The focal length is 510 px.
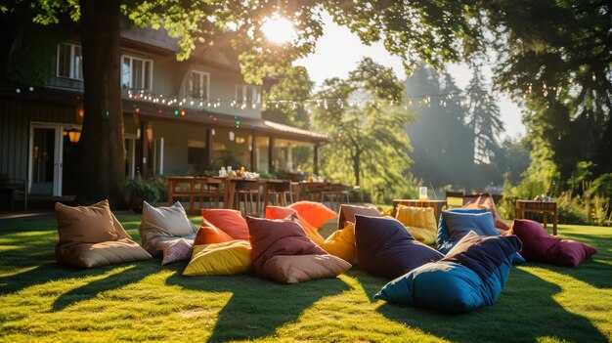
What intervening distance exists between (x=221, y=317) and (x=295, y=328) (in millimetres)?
610

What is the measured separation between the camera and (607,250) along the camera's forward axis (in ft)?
26.9

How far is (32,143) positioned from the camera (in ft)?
54.4

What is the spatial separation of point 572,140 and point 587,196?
6.56 meters

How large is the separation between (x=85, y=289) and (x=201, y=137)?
1859cm

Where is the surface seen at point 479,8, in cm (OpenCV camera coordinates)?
(549, -517, 1622)

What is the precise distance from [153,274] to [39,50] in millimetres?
13991

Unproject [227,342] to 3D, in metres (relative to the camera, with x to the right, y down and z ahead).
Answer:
(-0.48, 1.05, 3.15)

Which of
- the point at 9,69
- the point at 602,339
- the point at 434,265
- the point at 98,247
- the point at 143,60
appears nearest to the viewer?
the point at 602,339

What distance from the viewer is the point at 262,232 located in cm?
554

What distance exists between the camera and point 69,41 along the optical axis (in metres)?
17.5

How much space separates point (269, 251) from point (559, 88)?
17534 mm

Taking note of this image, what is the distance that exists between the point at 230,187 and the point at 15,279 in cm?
716

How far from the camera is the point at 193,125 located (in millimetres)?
20422

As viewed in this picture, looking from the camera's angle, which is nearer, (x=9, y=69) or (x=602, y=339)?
(x=602, y=339)

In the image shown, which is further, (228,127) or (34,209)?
(228,127)

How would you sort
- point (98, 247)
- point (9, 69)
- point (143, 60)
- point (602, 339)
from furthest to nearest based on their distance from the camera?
point (143, 60) → point (9, 69) → point (98, 247) → point (602, 339)

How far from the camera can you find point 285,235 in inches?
220

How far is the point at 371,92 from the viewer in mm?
27297

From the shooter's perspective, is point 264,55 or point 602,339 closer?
point 602,339

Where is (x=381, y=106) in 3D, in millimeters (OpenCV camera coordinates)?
(4253, -3677, 28766)

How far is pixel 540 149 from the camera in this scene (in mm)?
24656

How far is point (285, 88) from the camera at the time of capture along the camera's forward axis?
28453 millimetres
